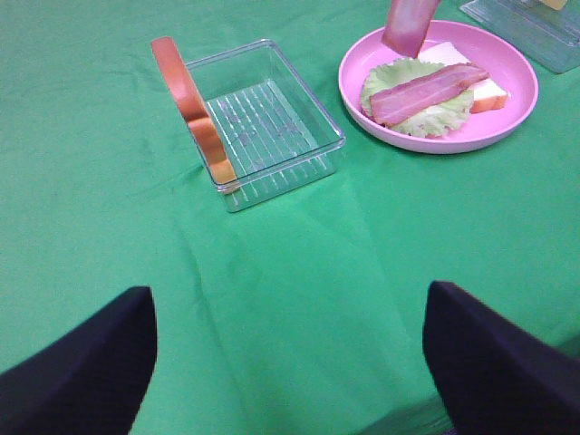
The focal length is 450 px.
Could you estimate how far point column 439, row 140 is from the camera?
About 0.442 metres

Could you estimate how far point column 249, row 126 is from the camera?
About 0.510 metres

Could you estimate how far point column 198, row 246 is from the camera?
About 0.417 metres

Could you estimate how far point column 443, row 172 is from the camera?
About 0.450 metres

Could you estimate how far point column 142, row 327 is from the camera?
About 0.109 metres

